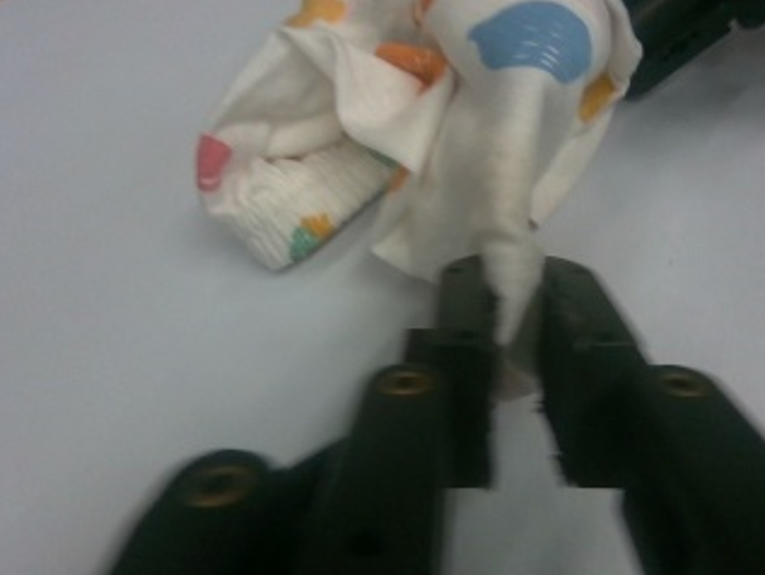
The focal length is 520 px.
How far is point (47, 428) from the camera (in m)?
0.128
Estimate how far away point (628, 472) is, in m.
0.072
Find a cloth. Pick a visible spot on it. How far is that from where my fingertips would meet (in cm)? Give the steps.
Where the fingertips would meet: at (511, 315), depth ≈ 11.2 cm
Cloth: at (430, 100), depth ≈ 11.7 cm
Ahead = object depth - fingertip depth = 11.7 - 11.2 = 0.5 cm
Right of the fingertips ≈ -1.7 cm
Down from the fingertips ≈ -4.8 cm
Straight-line distance = sqrt(ahead^2 + right^2 + down^2) = sqrt(0.5^2 + (-1.7)^2 + (-4.8)^2) = 5.1 cm
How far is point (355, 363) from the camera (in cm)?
13.3
